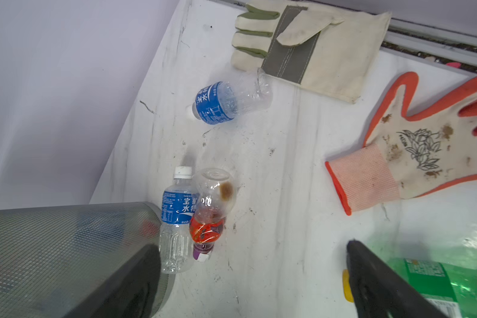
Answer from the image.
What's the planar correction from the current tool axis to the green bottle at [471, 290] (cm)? Right 20.3 cm and down 11.4 cm.
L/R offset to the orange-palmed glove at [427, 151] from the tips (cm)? Right 20.2 cm.
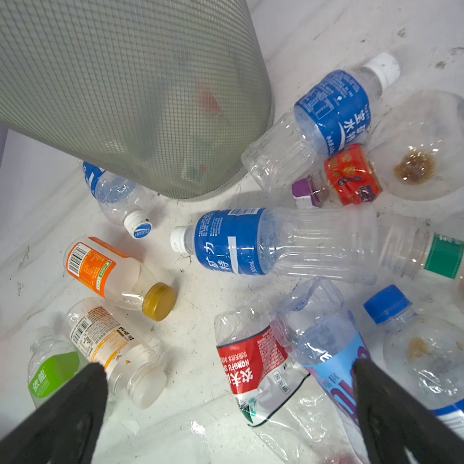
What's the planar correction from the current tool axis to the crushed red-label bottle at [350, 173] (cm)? Right 11.0 cm and up 2.3 cm.
